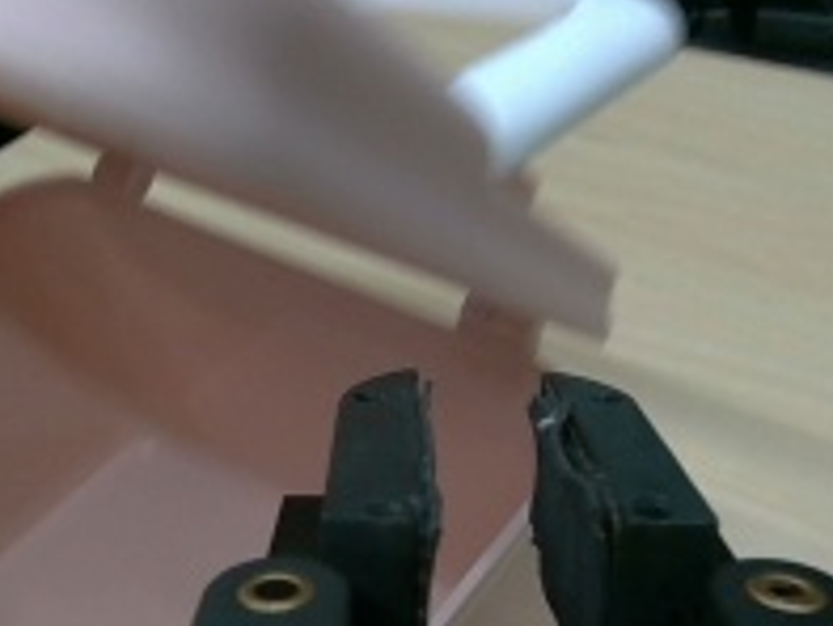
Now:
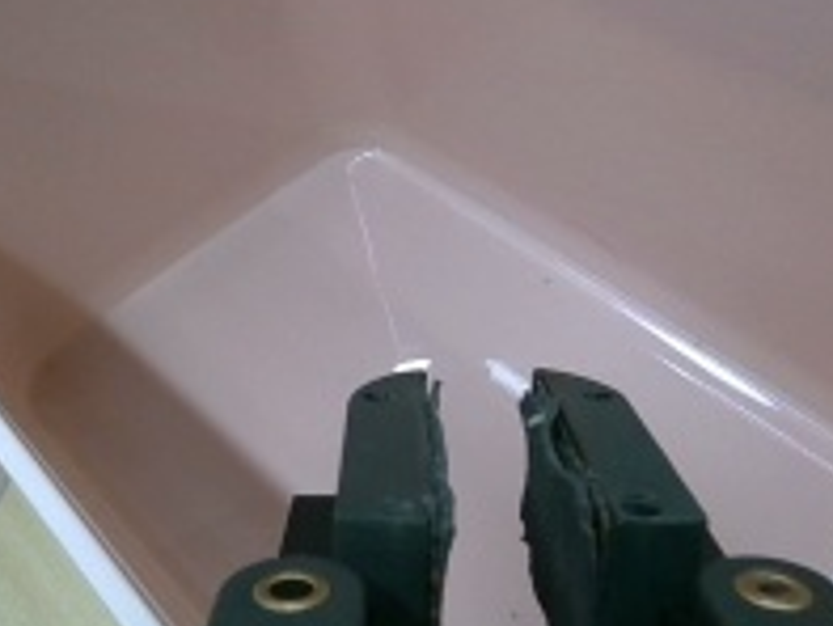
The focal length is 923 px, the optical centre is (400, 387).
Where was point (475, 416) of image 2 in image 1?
out of view
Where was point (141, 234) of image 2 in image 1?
out of view
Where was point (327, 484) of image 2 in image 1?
out of view
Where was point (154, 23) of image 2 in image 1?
out of view
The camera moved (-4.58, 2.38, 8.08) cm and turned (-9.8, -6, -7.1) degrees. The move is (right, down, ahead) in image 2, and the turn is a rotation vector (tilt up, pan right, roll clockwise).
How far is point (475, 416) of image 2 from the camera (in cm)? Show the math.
Same point in image 1: out of view, so can't triangulate
Depth ≈ 24.6 cm
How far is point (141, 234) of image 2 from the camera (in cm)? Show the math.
Same point in image 1: out of view, so can't triangulate
Depth ≈ 27.7 cm
